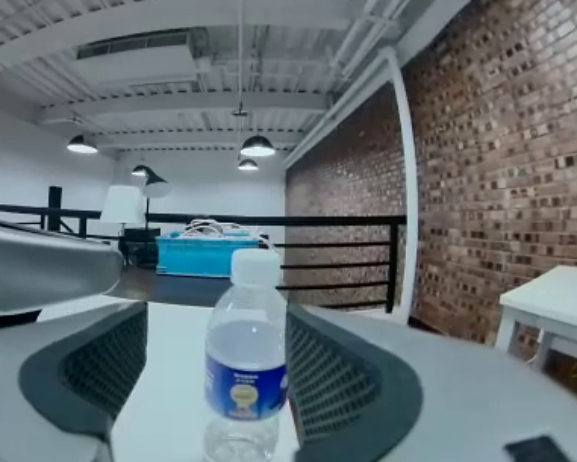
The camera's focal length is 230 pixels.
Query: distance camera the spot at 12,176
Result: Depth: 1.81 meters.
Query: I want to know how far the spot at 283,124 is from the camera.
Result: Somewhere near 4.42 meters.
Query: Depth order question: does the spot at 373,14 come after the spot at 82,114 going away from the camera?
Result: No.
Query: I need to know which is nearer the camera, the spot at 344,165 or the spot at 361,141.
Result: The spot at 361,141 is nearer.
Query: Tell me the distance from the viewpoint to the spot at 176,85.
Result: Approximately 2.54 meters.
